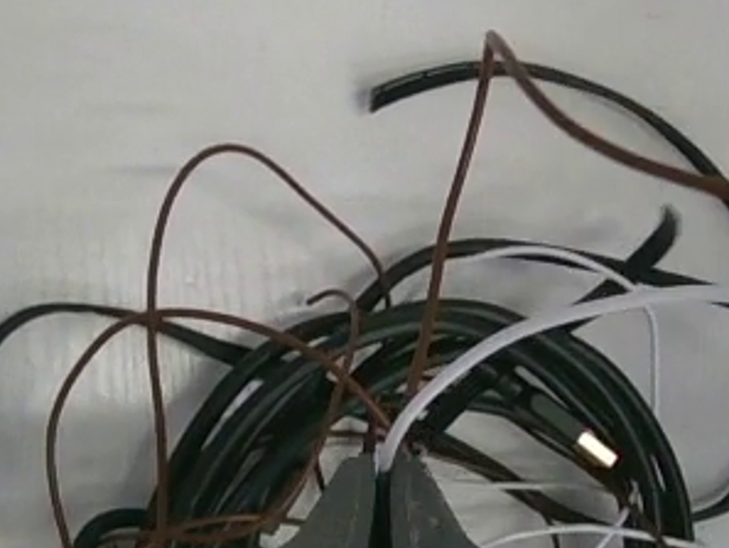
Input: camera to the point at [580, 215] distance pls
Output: 300 mm.
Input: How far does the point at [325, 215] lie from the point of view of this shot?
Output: 269 mm.
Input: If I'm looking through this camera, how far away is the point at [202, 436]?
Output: 241 mm.
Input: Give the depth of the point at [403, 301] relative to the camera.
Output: 274 mm.
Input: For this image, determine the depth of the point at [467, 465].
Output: 270 mm.
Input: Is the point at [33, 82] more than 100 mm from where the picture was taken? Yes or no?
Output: Yes.
